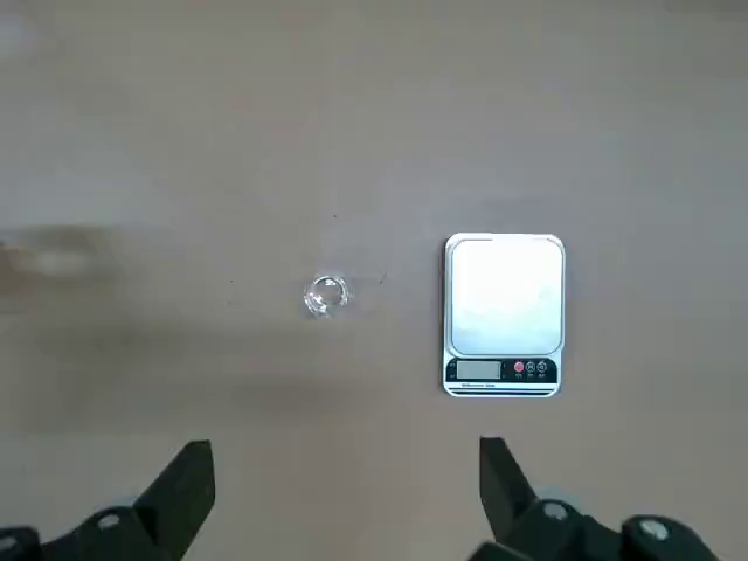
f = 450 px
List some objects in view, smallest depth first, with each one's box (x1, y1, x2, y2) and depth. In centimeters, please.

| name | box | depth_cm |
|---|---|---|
| white digital kitchen scale | [443, 234, 566, 397] | 54.6 |
| small clear glass | [304, 275, 352, 318] | 57.3 |

